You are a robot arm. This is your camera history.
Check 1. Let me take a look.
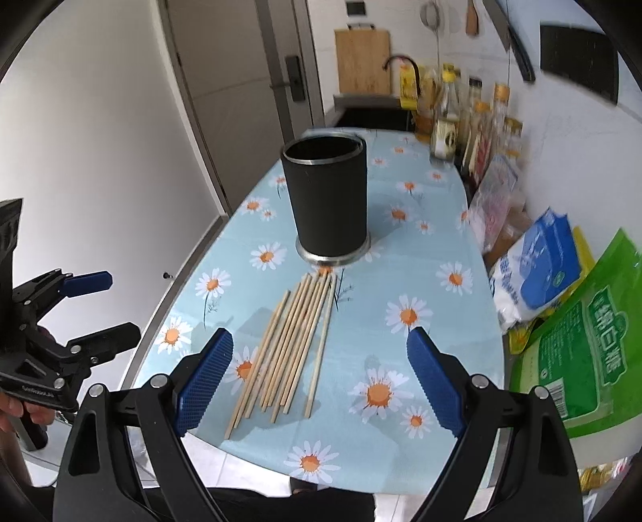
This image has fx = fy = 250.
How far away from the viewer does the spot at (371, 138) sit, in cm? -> 68.6cm
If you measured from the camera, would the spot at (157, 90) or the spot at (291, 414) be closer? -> the spot at (291, 414)
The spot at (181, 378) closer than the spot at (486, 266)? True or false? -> true
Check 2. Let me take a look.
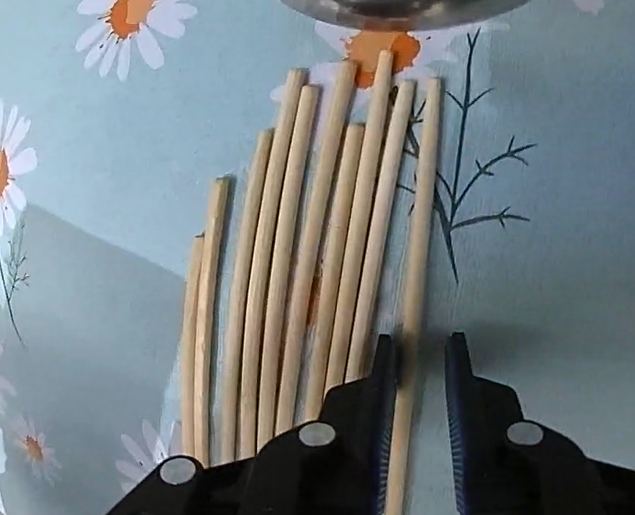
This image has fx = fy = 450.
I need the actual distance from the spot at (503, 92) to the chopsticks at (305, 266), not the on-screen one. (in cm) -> 7.7cm
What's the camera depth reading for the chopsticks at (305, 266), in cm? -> 13.2cm
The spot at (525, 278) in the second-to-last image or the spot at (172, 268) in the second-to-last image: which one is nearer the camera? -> the spot at (525, 278) in the second-to-last image
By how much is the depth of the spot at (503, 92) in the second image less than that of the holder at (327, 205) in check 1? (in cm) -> 17.7cm
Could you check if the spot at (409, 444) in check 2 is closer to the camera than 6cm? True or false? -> false
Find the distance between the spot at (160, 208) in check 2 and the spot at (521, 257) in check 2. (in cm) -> 11.5cm
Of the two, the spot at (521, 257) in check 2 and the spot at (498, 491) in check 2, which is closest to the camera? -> the spot at (498, 491) in check 2
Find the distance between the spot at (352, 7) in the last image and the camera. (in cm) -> 11.8cm
